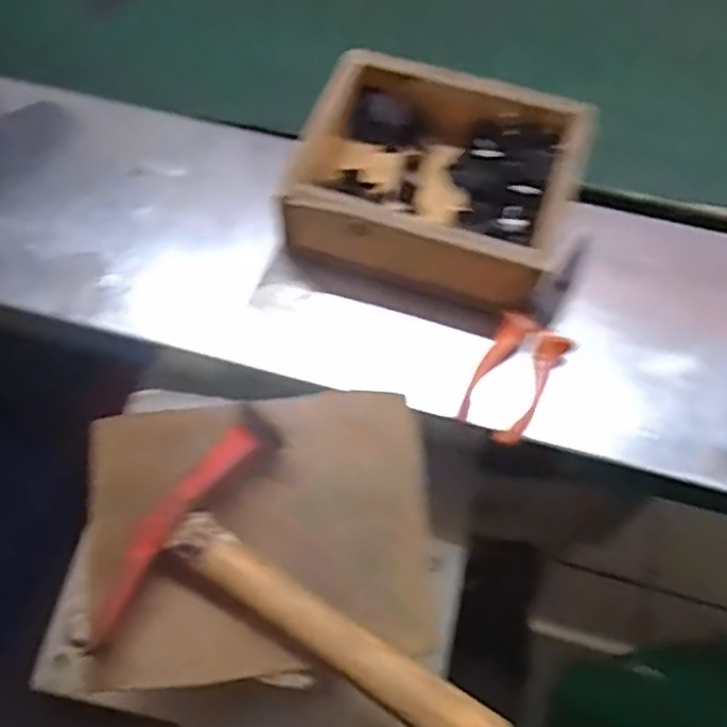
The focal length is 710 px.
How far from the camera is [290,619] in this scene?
35.9 cm

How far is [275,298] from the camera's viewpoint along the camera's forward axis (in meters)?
0.492

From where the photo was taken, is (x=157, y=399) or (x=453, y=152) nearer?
(x=157, y=399)

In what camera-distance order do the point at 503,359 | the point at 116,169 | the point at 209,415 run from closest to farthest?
the point at 209,415 → the point at 503,359 → the point at 116,169

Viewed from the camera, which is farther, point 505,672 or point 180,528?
point 505,672

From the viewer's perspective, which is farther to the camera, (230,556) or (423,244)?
(423,244)

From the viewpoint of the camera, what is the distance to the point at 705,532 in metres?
1.128

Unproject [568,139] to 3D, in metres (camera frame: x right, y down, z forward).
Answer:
(0.138, -0.152, 0.488)

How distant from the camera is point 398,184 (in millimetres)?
512

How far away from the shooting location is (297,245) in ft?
1.646

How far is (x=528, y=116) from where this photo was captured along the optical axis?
0.523 m

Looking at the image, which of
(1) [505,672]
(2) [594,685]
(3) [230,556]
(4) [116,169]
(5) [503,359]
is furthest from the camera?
(2) [594,685]

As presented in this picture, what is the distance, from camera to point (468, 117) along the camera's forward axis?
53.0cm

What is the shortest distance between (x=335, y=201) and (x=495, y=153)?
13.7cm

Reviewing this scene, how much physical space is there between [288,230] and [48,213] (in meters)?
0.186

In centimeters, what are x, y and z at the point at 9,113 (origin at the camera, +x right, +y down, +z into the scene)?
(-31.9, -22.6, 63.1)

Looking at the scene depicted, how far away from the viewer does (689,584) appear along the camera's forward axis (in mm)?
1142

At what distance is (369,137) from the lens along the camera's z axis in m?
0.544

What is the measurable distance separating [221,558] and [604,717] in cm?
93.6

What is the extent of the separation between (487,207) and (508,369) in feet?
0.376

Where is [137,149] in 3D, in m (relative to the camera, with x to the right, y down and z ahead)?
(-0.174, -0.165, 0.541)

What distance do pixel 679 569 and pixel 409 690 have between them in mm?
949

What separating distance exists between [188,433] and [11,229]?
0.790 feet
